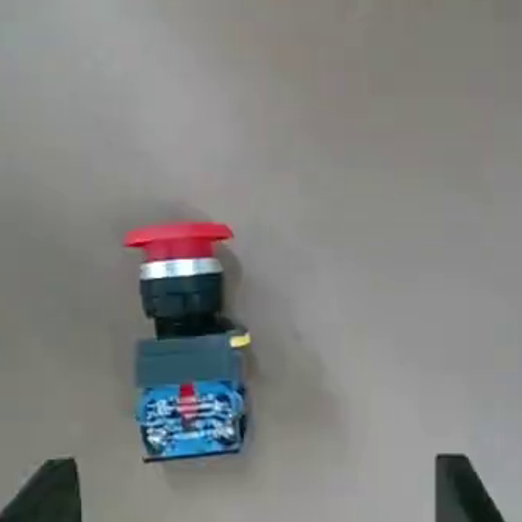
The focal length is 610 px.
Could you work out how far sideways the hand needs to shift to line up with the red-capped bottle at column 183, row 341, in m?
left by 0.028

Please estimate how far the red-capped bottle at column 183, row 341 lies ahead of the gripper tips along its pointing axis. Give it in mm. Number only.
45

